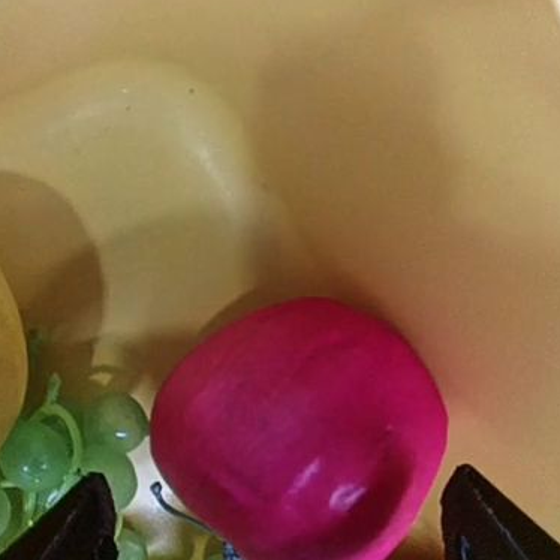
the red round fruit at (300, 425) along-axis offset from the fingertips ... 1.1 centimetres
